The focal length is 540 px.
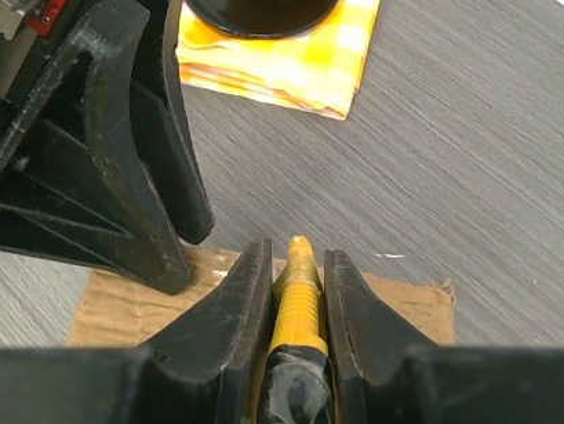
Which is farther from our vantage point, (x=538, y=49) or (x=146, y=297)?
(x=538, y=49)

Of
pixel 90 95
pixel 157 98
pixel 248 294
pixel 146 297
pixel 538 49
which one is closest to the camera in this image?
pixel 248 294

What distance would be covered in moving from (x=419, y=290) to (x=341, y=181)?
0.742 ft

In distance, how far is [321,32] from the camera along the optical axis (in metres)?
0.47

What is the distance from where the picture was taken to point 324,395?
0.09m

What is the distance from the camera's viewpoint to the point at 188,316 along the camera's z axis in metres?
0.10

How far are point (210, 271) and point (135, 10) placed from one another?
0.11 m

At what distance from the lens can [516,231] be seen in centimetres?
41.8

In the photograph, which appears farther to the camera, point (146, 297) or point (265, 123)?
point (265, 123)

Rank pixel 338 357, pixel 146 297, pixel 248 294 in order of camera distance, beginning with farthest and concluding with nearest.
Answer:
pixel 146 297
pixel 248 294
pixel 338 357

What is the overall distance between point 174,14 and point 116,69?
46 millimetres

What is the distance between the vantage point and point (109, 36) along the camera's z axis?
4.89 inches

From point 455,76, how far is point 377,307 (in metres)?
0.43

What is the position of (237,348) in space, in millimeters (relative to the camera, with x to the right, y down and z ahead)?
(-6, 20, 80)

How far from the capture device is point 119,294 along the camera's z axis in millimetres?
213

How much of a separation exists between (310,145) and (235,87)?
0.278ft

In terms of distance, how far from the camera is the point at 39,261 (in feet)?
1.32

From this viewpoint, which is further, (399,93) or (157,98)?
(399,93)

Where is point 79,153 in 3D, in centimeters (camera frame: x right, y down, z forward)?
(-5.9, -1.7, 16.0)

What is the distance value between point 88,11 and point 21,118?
0.109 feet

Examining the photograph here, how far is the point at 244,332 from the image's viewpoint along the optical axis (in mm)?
88

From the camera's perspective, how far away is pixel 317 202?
1.396 ft

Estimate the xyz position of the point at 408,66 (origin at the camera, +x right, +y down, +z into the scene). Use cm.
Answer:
(11.5, -13.2, 48.2)
